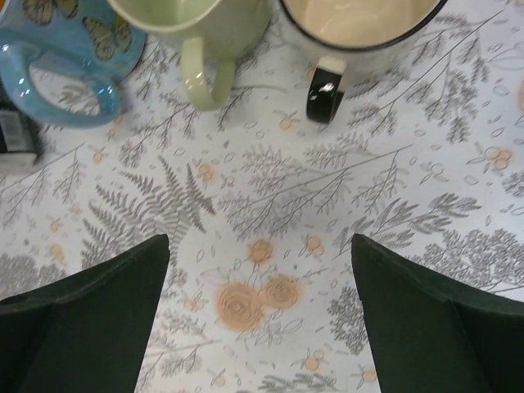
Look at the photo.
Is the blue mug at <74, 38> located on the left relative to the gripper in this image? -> Yep
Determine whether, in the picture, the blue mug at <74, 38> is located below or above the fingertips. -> Above
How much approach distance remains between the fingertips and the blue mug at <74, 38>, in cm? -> 12.8
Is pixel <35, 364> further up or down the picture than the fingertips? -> Down
